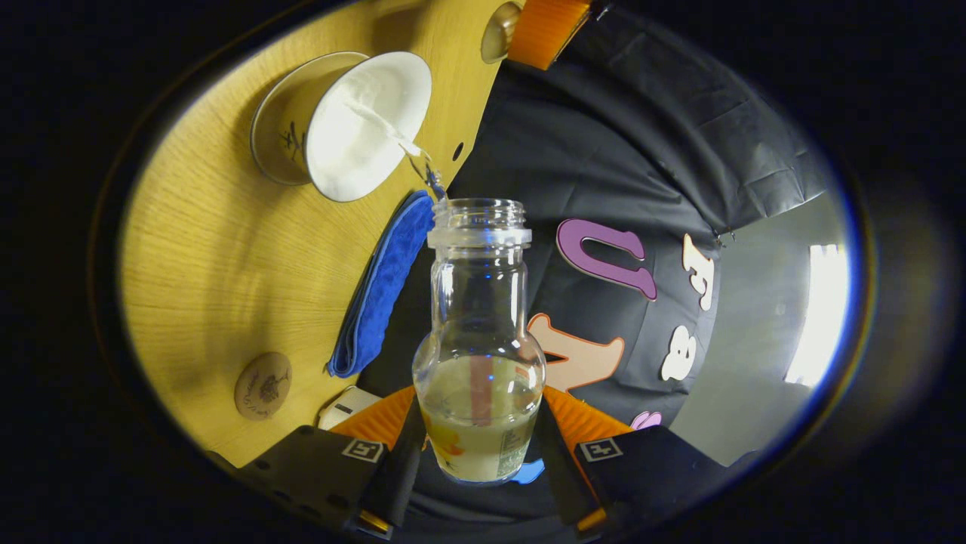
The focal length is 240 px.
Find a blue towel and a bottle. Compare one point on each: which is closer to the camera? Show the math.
Blue towel: at (410, 224), depth ≈ 35.0 cm
Bottle: at (478, 361), depth ≈ 9.1 cm
Comparison: 9.1 < 35.0
Answer: bottle
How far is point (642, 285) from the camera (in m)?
0.65
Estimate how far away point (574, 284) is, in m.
0.61
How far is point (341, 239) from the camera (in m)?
0.22
